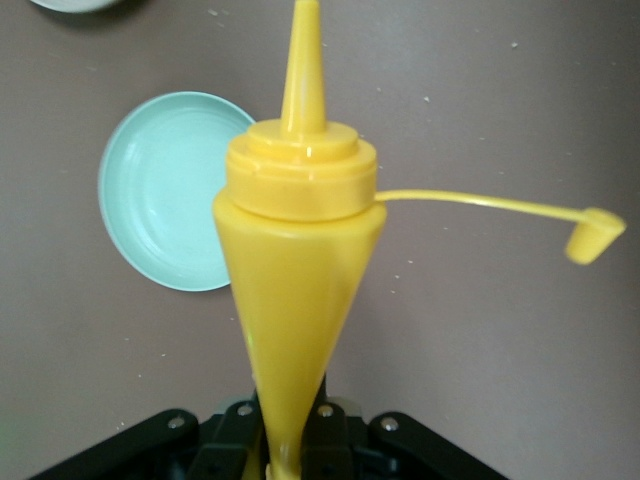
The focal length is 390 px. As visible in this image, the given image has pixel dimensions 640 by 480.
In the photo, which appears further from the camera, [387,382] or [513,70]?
[387,382]

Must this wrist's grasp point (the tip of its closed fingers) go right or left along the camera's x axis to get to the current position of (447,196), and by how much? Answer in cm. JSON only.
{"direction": "right", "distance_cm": 13.0}

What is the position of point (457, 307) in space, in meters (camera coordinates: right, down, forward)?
(0.133, 0.065, 0.379)

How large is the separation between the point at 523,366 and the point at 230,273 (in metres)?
0.37

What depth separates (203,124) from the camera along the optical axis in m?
0.39

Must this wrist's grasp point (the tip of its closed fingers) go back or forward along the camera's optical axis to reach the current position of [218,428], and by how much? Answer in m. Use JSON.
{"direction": "back", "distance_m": 0.055}

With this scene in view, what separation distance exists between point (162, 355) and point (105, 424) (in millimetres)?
123

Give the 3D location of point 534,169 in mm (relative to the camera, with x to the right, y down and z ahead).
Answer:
(196, -67, 355)

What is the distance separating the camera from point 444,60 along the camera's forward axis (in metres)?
0.36

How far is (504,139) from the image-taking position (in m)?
0.36

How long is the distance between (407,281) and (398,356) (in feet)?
0.26

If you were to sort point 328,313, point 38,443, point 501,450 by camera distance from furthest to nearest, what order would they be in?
point 38,443 > point 501,450 > point 328,313

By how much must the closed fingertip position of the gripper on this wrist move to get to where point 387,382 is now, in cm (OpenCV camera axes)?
(7.8, 8.6, 23.5)

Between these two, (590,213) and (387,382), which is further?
(387,382)

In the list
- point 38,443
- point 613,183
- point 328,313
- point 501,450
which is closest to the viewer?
point 328,313

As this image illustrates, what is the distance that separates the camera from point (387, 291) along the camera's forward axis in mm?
389

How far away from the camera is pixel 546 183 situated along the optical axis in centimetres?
35.4

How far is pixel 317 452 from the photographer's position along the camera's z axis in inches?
3.61

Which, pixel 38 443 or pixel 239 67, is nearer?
pixel 239 67

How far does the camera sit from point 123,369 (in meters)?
0.45

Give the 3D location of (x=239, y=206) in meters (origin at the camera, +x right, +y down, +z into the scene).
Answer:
(-0.018, -0.008, 0.085)

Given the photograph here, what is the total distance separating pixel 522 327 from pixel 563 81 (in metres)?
0.23

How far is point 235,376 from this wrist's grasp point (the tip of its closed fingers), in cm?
29.2

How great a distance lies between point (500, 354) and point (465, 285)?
7.6 centimetres

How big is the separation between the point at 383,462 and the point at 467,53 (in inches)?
14.22

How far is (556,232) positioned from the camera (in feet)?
1.17

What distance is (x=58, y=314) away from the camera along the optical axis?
0.46 meters
